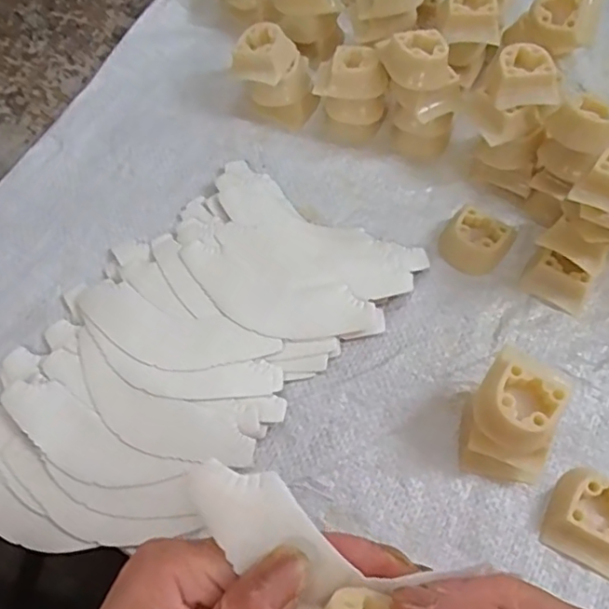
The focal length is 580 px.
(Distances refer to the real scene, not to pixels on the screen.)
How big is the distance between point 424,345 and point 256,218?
5.06 inches

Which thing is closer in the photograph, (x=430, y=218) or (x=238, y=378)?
(x=238, y=378)

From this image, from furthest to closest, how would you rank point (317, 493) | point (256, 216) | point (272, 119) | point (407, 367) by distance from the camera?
1. point (272, 119)
2. point (256, 216)
3. point (407, 367)
4. point (317, 493)

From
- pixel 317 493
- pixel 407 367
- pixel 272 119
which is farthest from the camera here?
pixel 272 119

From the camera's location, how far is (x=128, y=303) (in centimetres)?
33.2

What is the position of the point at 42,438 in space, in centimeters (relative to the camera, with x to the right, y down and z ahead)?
(-13.2, 6.7, 29.4)

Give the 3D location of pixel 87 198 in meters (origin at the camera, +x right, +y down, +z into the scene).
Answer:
(-0.138, -0.067, 0.372)

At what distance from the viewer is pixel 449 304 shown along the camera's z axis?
0.343 meters

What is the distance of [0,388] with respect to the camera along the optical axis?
308 mm

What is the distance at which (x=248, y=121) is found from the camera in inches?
15.95

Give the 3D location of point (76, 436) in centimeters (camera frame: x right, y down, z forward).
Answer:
(-11.5, 6.6, 29.4)

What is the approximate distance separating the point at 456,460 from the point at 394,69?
0.235m

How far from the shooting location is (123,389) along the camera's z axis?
0.303 metres

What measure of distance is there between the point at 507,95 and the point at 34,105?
1.052 ft

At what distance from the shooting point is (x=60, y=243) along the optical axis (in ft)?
1.173

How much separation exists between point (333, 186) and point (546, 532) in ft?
0.771

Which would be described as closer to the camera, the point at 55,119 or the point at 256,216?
the point at 256,216

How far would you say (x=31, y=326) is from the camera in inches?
13.00

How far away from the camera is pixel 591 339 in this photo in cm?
33.5

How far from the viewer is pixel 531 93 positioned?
13.59 inches

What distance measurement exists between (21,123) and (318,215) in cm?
22.1

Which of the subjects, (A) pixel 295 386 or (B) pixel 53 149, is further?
(B) pixel 53 149

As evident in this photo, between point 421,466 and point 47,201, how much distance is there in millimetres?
277
